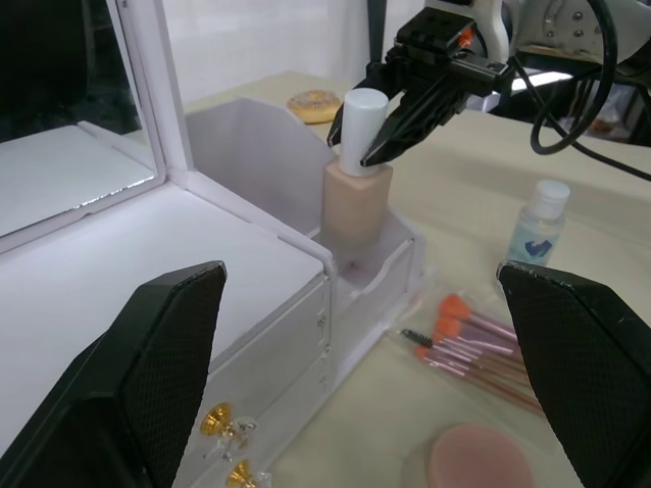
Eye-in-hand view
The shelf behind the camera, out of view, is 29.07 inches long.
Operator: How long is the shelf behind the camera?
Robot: 29.07 inches
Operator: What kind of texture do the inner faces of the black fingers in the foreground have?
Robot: A fine, grid-like texture
Operator: 50 cm — is the larger bottle at pixel (x=357, y=199) closer than that to the camera? Format: JSON
Robot: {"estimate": true}
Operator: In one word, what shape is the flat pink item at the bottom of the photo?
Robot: Round
Operator: farther from camera: point (x=183, y=372) than point (x=343, y=178)? Format: JSON
Robot: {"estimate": false}
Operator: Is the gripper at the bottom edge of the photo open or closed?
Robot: Open
Operator: If you measured from the camera, would point (x=550, y=378) or point (x=155, y=169) be closer? Format: JSON
Robot: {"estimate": "point (x=550, y=378)"}
Operator: Point (x=303, y=441) and point (x=251, y=406): which of them is farther from the lens? Format: JSON
Robot: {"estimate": "point (x=303, y=441)"}
